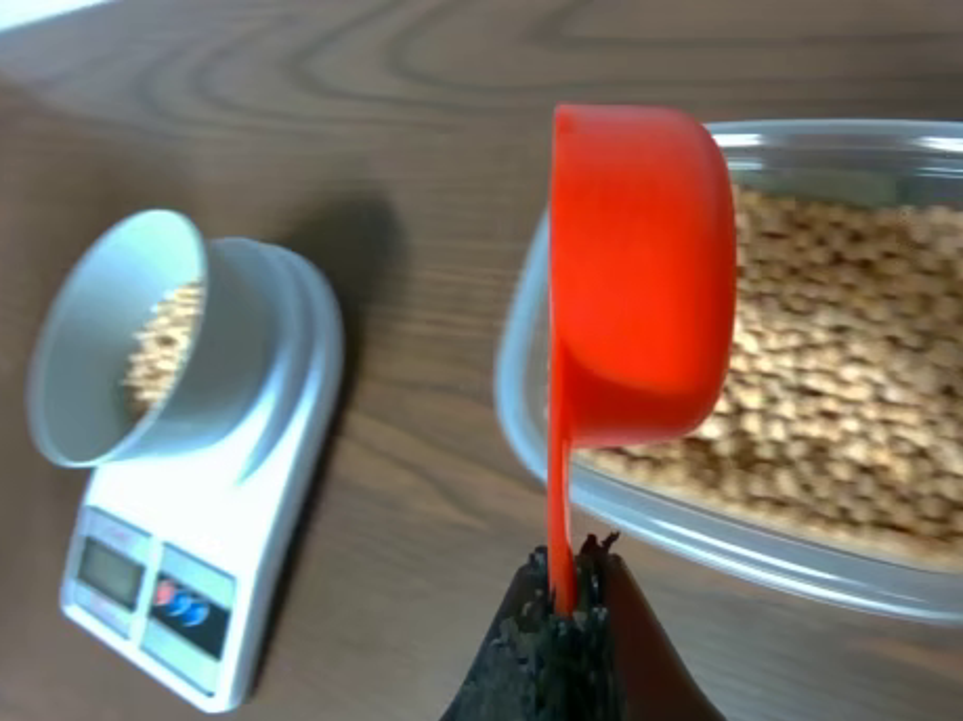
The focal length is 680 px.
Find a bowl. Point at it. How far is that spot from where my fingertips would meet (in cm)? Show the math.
Where the fingertips would meet: at (551, 623), depth ≈ 9.5 cm
Bowl: at (147, 258), depth ≈ 33.6 cm
Ahead = object depth - fingertip depth = 33.6 - 9.5 = 24.1 cm
Right of the fingertips ≈ -20.1 cm
Down from the fingertips ≈ -9.2 cm
Total distance = √(ahead² + right² + down²) = √(24.1² + (-20.1)² + (-9.2)²) = 32.7 cm
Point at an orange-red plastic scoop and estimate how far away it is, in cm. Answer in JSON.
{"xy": [640, 191], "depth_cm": 10.2}
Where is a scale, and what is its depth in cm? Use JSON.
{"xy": [185, 525], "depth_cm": 33.7}
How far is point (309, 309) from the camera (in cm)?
33.3
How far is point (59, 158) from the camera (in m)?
0.59
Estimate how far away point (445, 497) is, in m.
0.30
